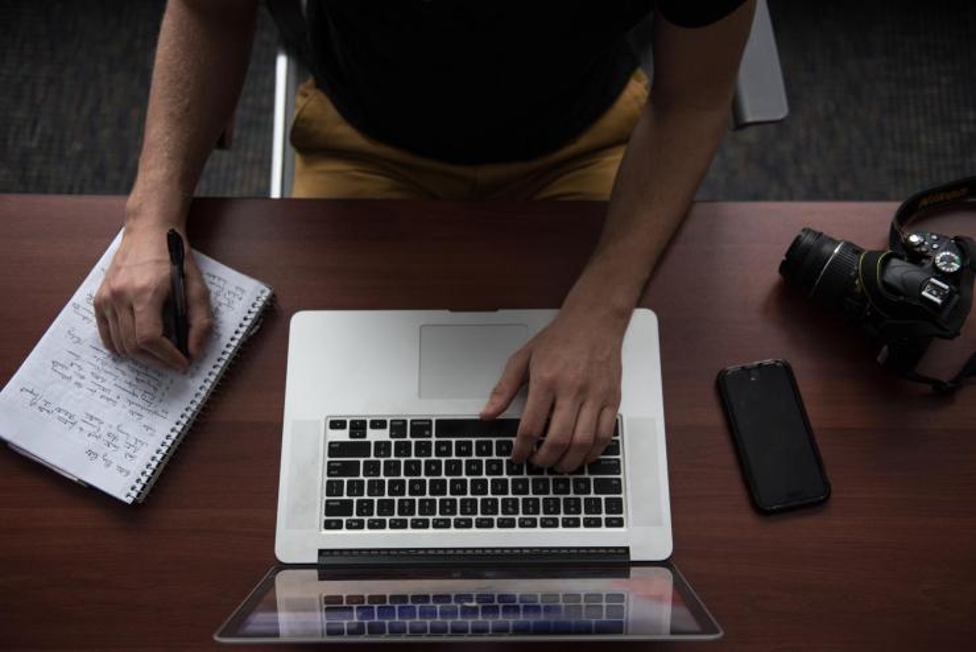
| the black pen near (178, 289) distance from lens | 110.2 centimeters. |
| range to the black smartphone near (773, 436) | 110.0 centimeters. |
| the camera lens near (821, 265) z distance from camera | 111.2 centimeters. |
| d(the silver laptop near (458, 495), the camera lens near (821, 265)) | 40.8 centimeters. |
